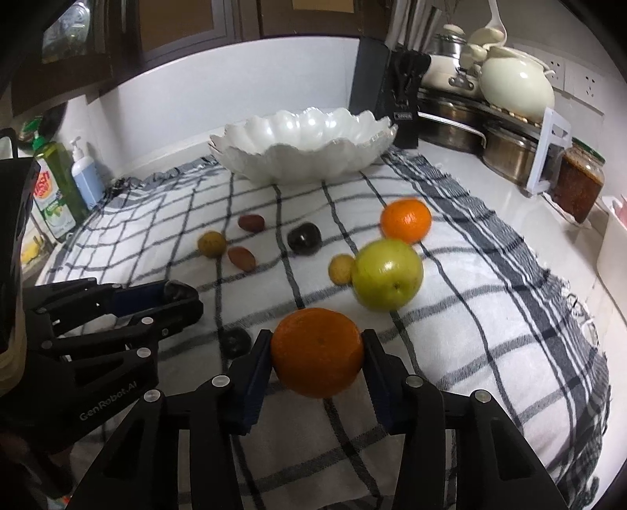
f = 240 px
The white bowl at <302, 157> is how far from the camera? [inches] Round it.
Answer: 9 inches.
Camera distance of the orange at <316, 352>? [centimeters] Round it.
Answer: 10 centimeters.
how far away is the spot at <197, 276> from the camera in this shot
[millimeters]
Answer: 198 millimeters.
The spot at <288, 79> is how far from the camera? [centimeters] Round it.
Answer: 40 centimeters.
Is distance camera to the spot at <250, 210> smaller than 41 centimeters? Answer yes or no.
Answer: Yes.
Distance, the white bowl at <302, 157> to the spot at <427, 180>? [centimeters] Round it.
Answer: 19 centimeters.
